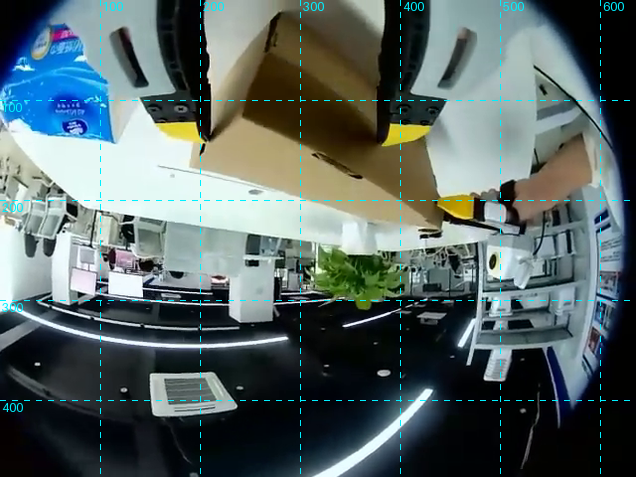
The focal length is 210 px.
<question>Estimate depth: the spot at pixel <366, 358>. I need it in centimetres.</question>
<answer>320 centimeters.</answer>
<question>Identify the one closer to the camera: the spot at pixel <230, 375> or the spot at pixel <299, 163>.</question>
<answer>The spot at pixel <299, 163>.</answer>
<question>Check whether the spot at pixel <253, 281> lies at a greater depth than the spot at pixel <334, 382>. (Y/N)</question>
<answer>Y.</answer>
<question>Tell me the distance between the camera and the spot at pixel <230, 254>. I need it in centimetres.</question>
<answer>112 centimeters.</answer>
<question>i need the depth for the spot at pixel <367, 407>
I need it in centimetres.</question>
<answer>184 centimeters.</answer>
